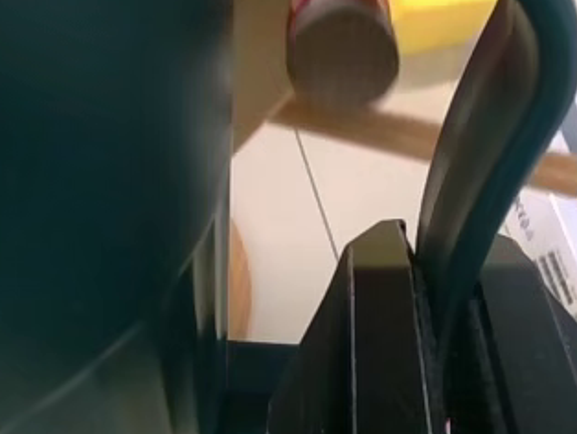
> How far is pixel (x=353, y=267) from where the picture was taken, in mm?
~77mm
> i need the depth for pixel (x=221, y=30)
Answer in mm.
~72mm
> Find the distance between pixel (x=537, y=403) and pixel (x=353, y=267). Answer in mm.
~24mm
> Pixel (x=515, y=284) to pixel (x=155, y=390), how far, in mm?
~41mm
